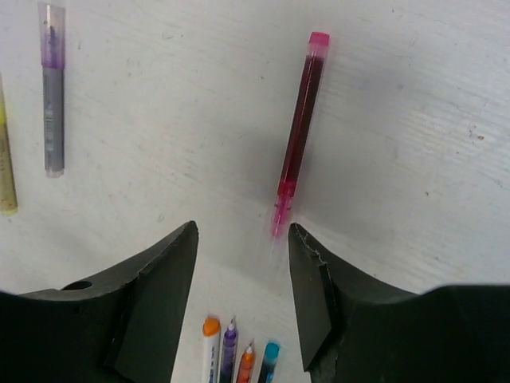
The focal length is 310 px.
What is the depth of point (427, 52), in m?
0.14
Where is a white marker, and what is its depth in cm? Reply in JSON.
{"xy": [211, 330], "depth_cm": 22.5}
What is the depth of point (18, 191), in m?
0.27
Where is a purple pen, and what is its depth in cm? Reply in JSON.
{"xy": [229, 353], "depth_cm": 22.7}
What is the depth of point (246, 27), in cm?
16.7
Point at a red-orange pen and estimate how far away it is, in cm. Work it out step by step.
Location: (319, 40)
Opposite edges: (276, 236), (321, 32)
Apparent span = √((321 − 276)² + (236 − 32)²) = 209 px
Physical span ≈ 11.2 cm
Distance from the camera = focal length × physical span ÷ apparent span = 310 × 11.2 ÷ 209 = 16.6 cm
